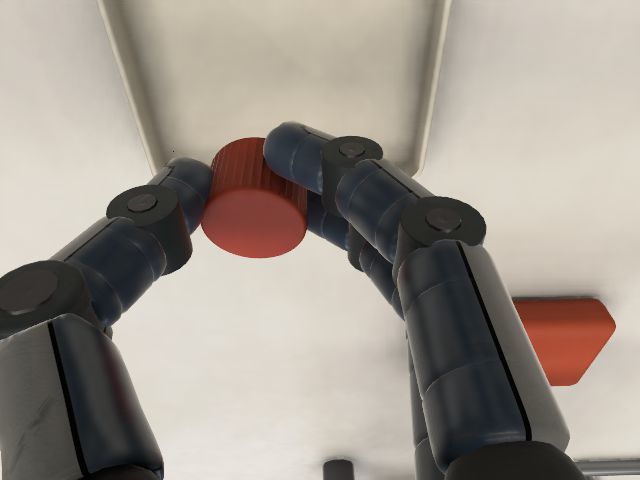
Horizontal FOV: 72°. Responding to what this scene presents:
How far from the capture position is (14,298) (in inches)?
2.94

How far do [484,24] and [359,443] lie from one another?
42.0 centimetres

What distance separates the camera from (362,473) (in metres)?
0.53

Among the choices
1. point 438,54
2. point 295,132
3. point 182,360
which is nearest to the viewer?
point 295,132

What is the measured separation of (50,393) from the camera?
0.06 metres

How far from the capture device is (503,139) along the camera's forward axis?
0.23 m

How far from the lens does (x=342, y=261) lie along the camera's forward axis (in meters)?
0.28

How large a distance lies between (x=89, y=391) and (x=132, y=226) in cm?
3.7

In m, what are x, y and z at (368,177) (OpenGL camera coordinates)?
(0.010, 0.012, -0.087)

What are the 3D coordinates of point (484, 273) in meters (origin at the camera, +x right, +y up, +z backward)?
(0.025, -0.005, -0.067)

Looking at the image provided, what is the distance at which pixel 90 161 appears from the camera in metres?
0.23

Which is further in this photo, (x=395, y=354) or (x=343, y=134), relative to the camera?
(x=395, y=354)

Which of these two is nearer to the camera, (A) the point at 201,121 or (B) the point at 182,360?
(A) the point at 201,121

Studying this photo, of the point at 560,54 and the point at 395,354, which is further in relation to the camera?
the point at 395,354

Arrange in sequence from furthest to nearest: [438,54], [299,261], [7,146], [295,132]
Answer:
[299,261]
[7,146]
[438,54]
[295,132]

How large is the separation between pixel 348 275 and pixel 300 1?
170mm

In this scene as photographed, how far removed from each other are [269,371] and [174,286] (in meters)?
0.12

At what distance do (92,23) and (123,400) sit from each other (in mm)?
179

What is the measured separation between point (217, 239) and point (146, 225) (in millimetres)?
28

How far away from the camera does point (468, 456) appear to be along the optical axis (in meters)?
0.05

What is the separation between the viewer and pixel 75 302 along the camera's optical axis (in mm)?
76

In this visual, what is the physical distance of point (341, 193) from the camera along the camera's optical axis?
91 millimetres

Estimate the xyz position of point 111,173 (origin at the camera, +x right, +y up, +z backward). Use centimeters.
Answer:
(-11.2, 3.6, -23.5)
